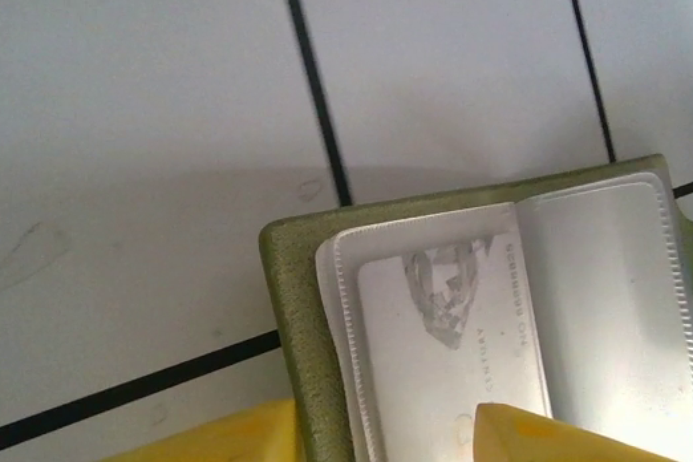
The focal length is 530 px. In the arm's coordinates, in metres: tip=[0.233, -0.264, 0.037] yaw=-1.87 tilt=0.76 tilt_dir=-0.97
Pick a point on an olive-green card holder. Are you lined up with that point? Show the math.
Olive-green card holder: pixel (304, 355)
Spot straight below the gripper: (362, 417)
Error right in the picture ~ -0.011 m
Error up in the picture ~ 0.012 m
Picture right, in the arm's axes = (cos(yaw), sin(yaw)) = (cos(-1.87), sin(-1.87)) = (-0.295, -0.956)
Picture up, in the arm's axes = (-sin(yaw), cos(yaw)) = (0.956, -0.295)
Move = error right * picture right + error up * picture up = -0.011 * (-0.295, -0.956) + 0.012 * (0.956, -0.295) = (0.015, 0.007) m
Goal = tip + move = (0.233, -0.264) + (0.015, 0.007) = (0.248, -0.257) m
Length of the move = sqrt(0.015**2 + 0.007**2) = 0.017 m
Lined up (within 0.02 m)? 0.017 < 0.02, so yes
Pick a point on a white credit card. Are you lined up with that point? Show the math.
White credit card: pixel (454, 340)
Spot straight below the gripper: (362, 417)
Error right in the picture ~ 0.025 m
Error up in the picture ~ 0.013 m
Picture right, in the arm's axes = (cos(yaw), sin(yaw)) = (cos(-1.87), sin(-1.87)) = (-0.295, -0.956)
Picture up, in the arm's axes = (-sin(yaw), cos(yaw)) = (0.956, -0.295)
Move = error right * picture right + error up * picture up = 0.025 * (-0.295, -0.956) + 0.013 * (0.956, -0.295) = (0.005, -0.028) m
Goal = tip + move = (0.233, -0.264) + (0.005, -0.028) = (0.238, -0.292) m
Length of the move = sqrt(0.005**2 + (-0.028)**2) = 0.028 m
Lined up (within 0.02 m)? 0.028 >= 0.02, so no
